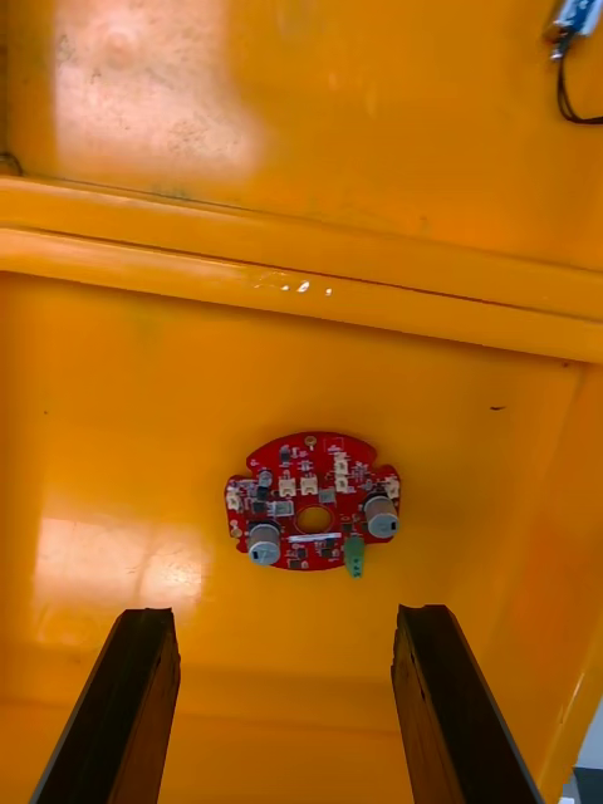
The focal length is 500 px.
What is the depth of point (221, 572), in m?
0.28
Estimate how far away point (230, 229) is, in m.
0.17
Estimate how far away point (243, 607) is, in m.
0.29
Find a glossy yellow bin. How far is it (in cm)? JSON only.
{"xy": [162, 216], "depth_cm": 16.6}
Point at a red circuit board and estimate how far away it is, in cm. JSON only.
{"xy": [338, 475], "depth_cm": 24.9}
